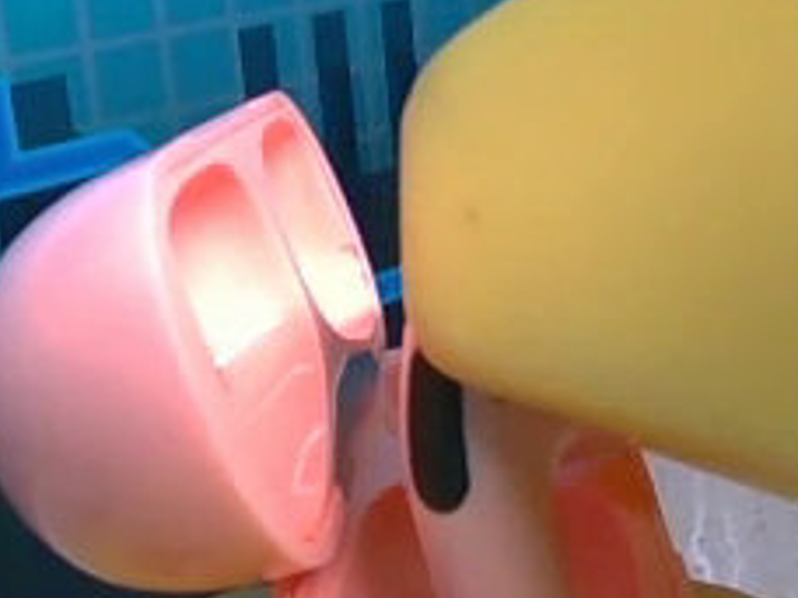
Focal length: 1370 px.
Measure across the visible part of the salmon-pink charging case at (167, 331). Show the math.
True size: about 2.0 cm
Endpoints: (93, 183), (289, 574)
Apparent size = sqrt((289 - 93)^2 + (574 - 183)^2) = 437 px
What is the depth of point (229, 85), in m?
0.631
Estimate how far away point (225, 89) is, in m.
0.630
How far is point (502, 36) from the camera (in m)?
0.061
